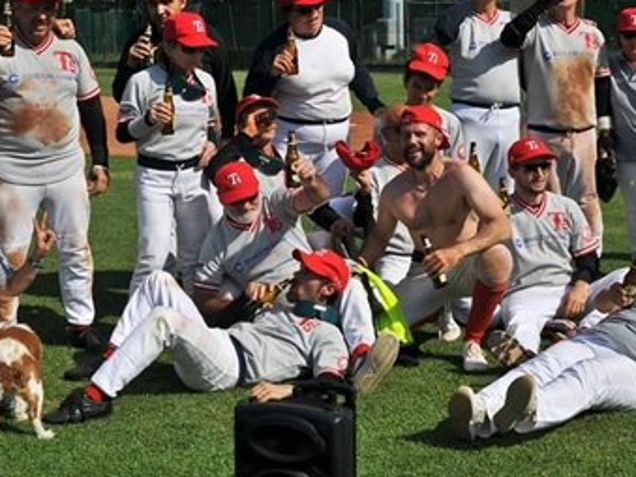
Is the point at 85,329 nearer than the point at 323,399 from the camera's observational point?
No

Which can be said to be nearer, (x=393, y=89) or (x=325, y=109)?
(x=325, y=109)

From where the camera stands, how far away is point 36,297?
30.0 feet

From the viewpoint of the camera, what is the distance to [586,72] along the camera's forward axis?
8.85 m

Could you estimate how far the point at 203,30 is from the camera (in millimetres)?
7547

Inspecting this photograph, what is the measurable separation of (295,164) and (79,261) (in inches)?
62.0

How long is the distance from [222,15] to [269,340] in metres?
35.8

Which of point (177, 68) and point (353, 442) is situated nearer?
point (353, 442)

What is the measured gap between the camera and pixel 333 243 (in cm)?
781

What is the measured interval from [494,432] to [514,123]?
3647 millimetres

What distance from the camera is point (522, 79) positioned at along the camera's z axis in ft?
29.6

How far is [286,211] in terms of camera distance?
23.4ft

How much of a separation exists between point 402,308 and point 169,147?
5.70 feet

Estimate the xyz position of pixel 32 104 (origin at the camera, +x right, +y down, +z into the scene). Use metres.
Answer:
(-1.69, -0.80, 7.28)

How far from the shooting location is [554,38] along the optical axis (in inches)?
348

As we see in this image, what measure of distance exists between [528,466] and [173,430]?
1690mm

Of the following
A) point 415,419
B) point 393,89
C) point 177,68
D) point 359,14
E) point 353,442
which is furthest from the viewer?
point 359,14

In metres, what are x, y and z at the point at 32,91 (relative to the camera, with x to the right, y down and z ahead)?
(-1.69, -0.88, 7.28)

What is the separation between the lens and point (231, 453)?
220 inches

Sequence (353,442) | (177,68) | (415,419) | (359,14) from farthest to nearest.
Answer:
(359,14) → (177,68) → (415,419) → (353,442)

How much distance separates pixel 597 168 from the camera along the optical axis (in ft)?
29.7

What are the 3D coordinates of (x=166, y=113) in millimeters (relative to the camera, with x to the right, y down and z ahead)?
(-897, -737, 7276)

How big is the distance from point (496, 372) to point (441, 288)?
0.64 m
